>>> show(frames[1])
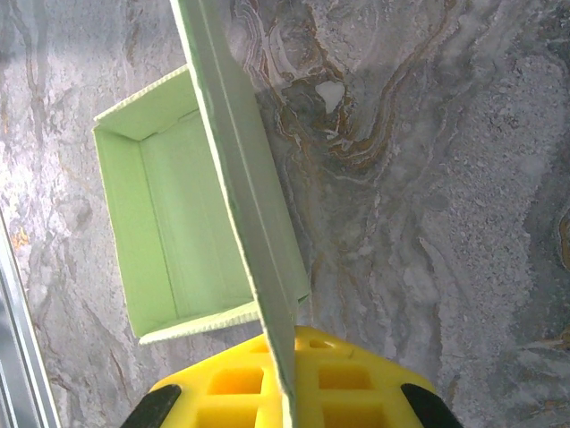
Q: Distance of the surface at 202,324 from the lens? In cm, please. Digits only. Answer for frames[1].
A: 19.9
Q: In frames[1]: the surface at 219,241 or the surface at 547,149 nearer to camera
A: surface at 547,149
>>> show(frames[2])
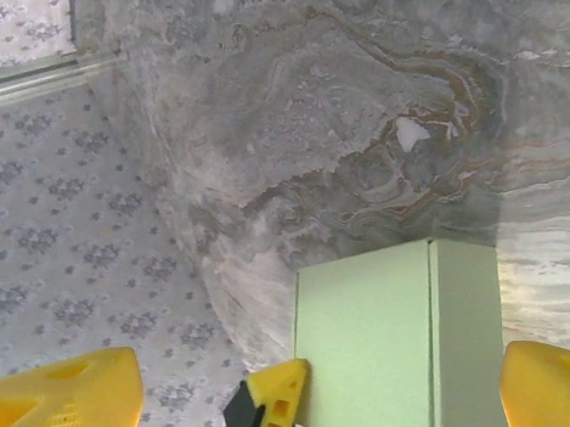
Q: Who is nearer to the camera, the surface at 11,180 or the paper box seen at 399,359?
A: paper box seen at 399,359
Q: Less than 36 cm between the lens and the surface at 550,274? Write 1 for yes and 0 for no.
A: 1
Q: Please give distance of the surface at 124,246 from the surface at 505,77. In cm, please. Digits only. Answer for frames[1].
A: 25.7
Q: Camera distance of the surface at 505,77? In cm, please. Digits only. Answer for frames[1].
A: 20.4
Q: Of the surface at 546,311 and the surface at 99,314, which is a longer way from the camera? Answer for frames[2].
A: surface at 99,314
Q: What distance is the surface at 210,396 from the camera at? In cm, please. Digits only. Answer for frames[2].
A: 70.8
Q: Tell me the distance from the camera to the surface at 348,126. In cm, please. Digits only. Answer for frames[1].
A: 22.7
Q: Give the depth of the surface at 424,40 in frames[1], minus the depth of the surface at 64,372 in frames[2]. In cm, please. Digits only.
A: 13.3
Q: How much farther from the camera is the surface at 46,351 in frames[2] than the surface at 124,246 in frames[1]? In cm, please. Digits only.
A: 43.4
